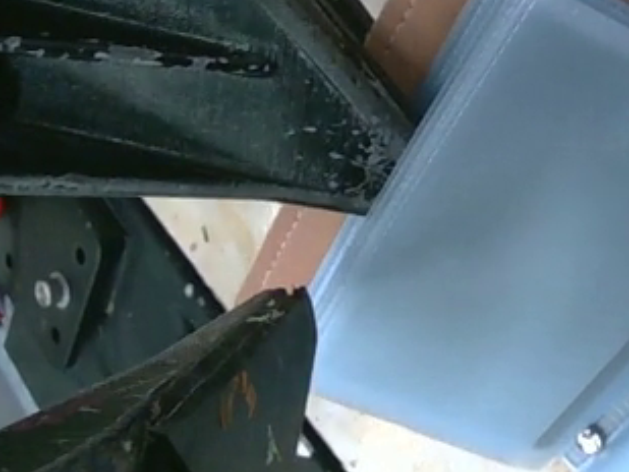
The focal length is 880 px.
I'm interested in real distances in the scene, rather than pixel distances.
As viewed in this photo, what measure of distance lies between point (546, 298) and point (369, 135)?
0.044m

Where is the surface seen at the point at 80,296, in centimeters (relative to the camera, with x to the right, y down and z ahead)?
(-7.8, 2.0, 33.5)

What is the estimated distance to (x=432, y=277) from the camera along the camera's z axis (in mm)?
153

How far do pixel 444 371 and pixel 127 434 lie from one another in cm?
8.4

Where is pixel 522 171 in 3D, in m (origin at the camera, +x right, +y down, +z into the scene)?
(0.033, -0.010, 0.139)

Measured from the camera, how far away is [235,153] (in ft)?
0.481

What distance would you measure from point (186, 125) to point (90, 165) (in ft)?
0.053

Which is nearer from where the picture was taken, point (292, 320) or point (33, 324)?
point (292, 320)

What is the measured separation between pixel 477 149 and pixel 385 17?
26 millimetres

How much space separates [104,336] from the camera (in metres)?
0.343

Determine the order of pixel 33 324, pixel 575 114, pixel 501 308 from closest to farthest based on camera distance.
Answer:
1. pixel 575 114
2. pixel 501 308
3. pixel 33 324

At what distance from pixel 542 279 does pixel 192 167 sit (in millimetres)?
61

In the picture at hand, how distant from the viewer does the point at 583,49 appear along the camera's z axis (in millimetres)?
127

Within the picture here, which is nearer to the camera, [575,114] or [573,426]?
[575,114]

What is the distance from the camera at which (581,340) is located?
0.158 m

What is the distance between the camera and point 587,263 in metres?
0.148

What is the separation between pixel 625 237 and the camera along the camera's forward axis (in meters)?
0.143

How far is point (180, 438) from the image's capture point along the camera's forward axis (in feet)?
0.318

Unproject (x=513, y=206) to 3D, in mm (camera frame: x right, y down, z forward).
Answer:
(33, -5, 143)

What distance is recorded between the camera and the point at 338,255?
0.514ft

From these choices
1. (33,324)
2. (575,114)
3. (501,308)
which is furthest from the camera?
(33,324)

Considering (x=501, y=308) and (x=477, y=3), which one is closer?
(x=477, y=3)

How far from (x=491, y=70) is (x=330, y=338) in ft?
0.198
